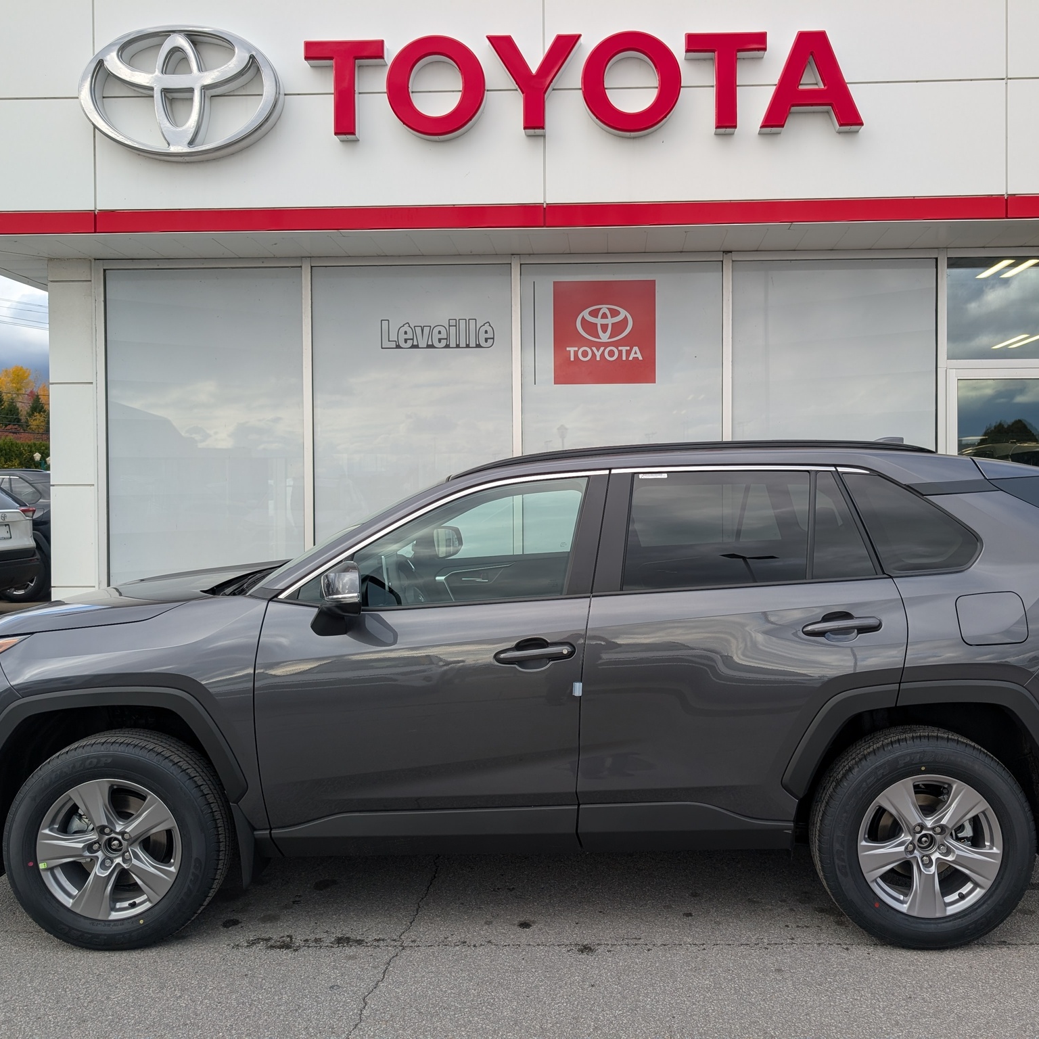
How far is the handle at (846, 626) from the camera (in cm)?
314.2
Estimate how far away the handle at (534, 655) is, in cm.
315.1
